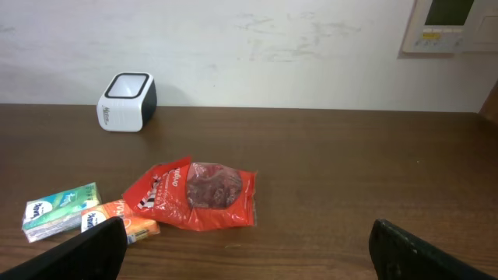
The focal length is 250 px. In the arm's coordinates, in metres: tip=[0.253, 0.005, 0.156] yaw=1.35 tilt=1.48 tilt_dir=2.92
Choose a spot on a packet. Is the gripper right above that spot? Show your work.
Packet: at (52, 212)
Going straight down, the gripper lands: below the picture
Error right in the picture: about -0.225 m
Error up in the picture: about 0.141 m
Picture right, in the arm's axes = (cos(yaw), sin(yaw)) = (cos(1.35), sin(1.35)) = (0.219, 0.976)
Picture up, in the arm's axes = (-sin(yaw), cos(yaw)) = (-0.976, 0.219)
Move = error right * picture right + error up * picture up = -0.225 * (0.219, 0.976) + 0.141 * (-0.976, 0.219) = (-0.187, -0.189) m
Goal = tip + move = (0.253, 0.005) + (-0.187, -0.189) = (0.066, -0.184) m
Length of the move = sqrt((-0.187)^2 + (-0.189)^2) = 0.266 m
Lined up (within 0.02 m)? 0.266 >= 0.02, so no
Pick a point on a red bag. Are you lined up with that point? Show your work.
Red bag: at (194, 197)
Going straight down, the gripper lands: below the picture
Error right in the picture: about -0.064 m
Error up in the picture: about 0.166 m
Picture right, in the arm's axes = (cos(yaw), sin(yaw)) = (cos(1.35), sin(1.35)) = (0.219, 0.976)
Picture up, in the arm's axes = (-sin(yaw), cos(yaw)) = (-0.976, 0.219)
Move = error right * picture right + error up * picture up = -0.064 * (0.219, 0.976) + 0.166 * (-0.976, 0.219) = (-0.176, -0.026) m
Goal = tip + move = (0.253, 0.005) + (-0.176, -0.026) = (0.077, -0.021) m
Length of the move = sqrt((-0.176)^2 + (-0.026)^2) = 0.178 m
Lined up (within 0.02 m)? 0.178 >= 0.02, so no
